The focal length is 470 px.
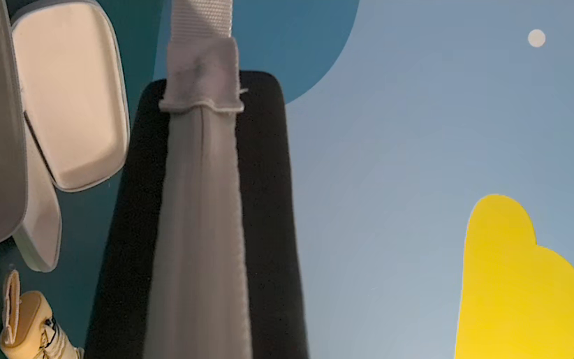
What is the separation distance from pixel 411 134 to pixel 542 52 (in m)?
0.22

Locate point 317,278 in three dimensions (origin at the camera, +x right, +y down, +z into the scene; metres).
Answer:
(0.036, 0.135, 0.712)

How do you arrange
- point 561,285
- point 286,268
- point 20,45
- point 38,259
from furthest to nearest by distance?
point 561,285
point 38,259
point 20,45
point 286,268

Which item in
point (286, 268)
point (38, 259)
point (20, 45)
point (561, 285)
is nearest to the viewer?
point (286, 268)

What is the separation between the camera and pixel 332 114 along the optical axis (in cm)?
74.2

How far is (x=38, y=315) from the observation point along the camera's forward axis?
34.1 centimetres

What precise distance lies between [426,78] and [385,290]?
300 millimetres

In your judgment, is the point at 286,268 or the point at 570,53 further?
the point at 570,53

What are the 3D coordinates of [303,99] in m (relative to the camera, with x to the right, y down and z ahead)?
(0.018, -0.113, 0.740)

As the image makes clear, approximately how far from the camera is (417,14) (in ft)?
2.53

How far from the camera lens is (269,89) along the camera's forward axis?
9.6cm

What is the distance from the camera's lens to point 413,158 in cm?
74.5

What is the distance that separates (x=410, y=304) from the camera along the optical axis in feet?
2.37

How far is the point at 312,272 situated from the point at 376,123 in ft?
0.75

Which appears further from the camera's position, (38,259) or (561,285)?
(561,285)

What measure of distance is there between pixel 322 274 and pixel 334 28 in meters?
0.35

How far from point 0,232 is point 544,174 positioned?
73.0 cm

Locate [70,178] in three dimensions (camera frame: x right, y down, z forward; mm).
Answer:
(-196, 0, 394)

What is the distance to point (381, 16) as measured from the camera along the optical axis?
0.77 metres

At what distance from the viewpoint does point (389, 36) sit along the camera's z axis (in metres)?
0.76

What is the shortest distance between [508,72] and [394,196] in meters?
0.24

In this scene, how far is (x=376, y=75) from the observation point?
754 millimetres
